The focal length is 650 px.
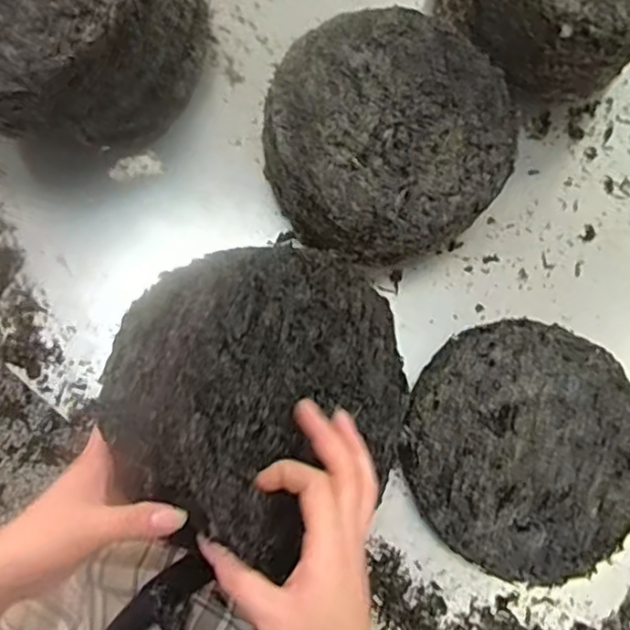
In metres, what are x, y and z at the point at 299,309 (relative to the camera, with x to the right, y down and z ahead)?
(-0.010, -0.003, 0.419)

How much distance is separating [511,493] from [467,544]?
54 millimetres

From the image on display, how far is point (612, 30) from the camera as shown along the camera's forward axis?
489 millimetres

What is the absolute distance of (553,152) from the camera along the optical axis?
0.62 m

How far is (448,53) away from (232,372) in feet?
1.13

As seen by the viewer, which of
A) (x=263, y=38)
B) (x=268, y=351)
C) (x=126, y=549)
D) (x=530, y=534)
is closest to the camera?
(x=268, y=351)

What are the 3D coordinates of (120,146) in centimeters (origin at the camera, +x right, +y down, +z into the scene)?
(-18.0, -15.6, 60.1)

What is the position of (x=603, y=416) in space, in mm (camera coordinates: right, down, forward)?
(234, 83, 525)

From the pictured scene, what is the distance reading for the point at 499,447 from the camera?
0.52 metres

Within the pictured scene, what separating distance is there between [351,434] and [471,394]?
0.16 metres

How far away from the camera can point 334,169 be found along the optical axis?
1.679 feet

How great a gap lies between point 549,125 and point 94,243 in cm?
44.1

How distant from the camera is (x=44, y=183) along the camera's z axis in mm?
589

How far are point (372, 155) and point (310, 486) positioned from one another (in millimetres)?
275

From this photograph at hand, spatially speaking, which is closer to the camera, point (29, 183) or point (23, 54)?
point (23, 54)

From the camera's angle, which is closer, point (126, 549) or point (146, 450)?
point (146, 450)

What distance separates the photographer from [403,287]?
58.1 centimetres

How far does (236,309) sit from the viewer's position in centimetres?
37.7

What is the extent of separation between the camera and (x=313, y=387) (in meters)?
0.42

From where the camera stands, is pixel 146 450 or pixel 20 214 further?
pixel 20 214

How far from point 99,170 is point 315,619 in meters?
0.43

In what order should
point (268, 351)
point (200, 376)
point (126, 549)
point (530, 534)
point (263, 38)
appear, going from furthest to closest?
point (263, 38) > point (126, 549) > point (530, 534) > point (268, 351) > point (200, 376)

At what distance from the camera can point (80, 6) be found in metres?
0.45
